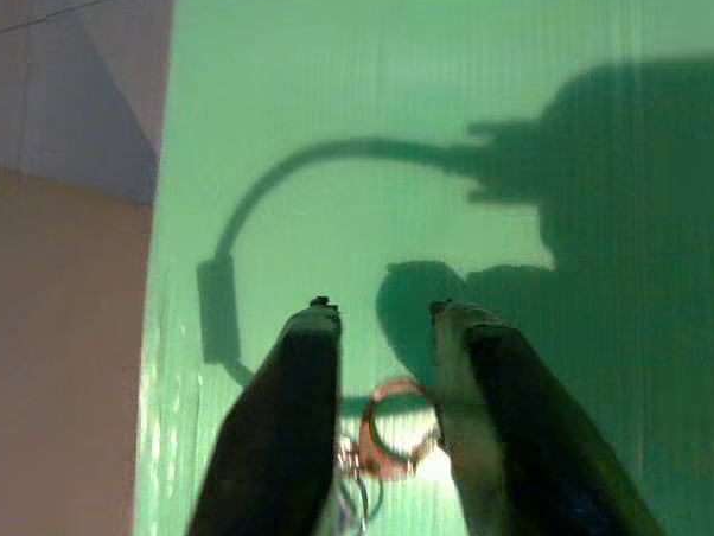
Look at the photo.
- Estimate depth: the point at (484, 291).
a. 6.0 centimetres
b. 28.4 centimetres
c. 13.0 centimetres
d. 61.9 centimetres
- c.
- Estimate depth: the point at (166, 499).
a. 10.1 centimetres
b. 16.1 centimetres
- b.
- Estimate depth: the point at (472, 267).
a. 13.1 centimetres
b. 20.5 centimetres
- a.
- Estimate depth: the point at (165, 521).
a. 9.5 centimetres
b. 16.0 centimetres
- b.
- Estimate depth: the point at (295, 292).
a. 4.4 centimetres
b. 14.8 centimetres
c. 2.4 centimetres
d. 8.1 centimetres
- b.
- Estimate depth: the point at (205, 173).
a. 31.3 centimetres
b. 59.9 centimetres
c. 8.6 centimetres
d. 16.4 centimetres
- d.
